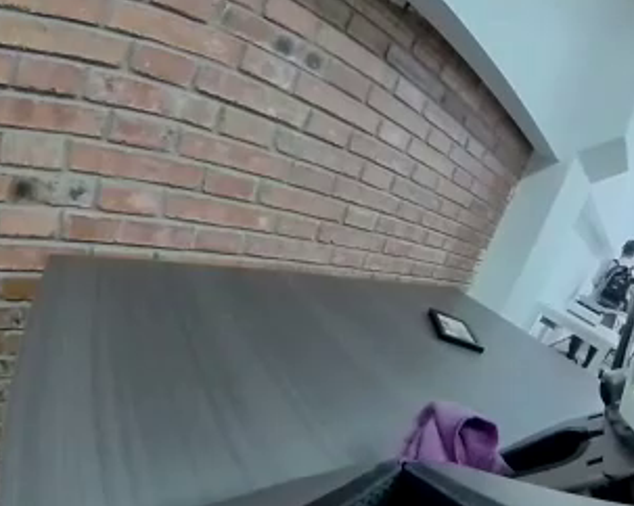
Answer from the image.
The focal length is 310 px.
How much farther than point x=216, y=463 is point x=218, y=356 from the camera? Reply in plain English.
Relative to point x=216, y=463, point x=218, y=356 is further back by 5.6 in.
What is the distance between point x=306, y=251 and point x=281, y=295, measured point to point? Reply in plain English.
Measured point to point, point x=306, y=251 and point x=281, y=295 are 9.1 in apart.
Guess how far point x=363, y=93 is from the lens. Reply in plain English.
In camera coordinates, point x=363, y=93 has a depth of 28.1 in.
Give me the depth of point x=377, y=274. Reply in plain English.
In this image, the depth of point x=377, y=274 is roughly 38.7 in.
How far is point x=406, y=346 from where the picture was taken? Reply in plain English.
Point x=406, y=346 has a depth from the camera of 21.5 in.
